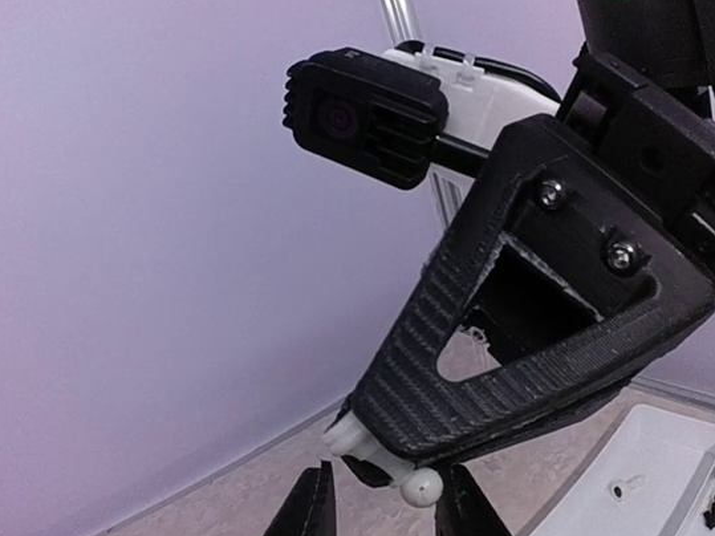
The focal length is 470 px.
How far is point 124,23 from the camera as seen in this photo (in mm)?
437

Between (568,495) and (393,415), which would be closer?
(393,415)

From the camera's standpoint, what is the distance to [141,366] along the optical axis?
508mm

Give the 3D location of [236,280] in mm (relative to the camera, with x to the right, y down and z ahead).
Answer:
(-147, 16, 561)

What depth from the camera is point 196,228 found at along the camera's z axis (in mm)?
526

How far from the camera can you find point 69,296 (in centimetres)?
45.5

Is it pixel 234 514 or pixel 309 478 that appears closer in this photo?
pixel 309 478

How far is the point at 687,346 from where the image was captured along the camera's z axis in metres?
0.461

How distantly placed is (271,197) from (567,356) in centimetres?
52.2

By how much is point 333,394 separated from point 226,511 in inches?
9.40

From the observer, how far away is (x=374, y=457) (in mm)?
84

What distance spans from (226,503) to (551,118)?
20.90 inches

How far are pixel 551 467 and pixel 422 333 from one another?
412mm

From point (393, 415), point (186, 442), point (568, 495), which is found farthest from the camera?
point (186, 442)

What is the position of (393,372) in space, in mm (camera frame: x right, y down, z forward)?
(6, 18, 81)

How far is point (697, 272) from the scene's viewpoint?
81 mm

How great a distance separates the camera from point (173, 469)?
541 millimetres

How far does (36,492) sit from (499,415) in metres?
0.618

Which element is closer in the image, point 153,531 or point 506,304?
point 506,304

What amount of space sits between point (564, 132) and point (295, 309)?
52.8 cm

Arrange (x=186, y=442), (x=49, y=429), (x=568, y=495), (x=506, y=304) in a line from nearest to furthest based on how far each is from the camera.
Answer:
(x=506, y=304), (x=568, y=495), (x=49, y=429), (x=186, y=442)

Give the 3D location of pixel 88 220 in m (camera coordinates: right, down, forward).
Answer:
(-0.296, -0.049, 0.456)

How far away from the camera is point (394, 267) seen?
26.93 inches
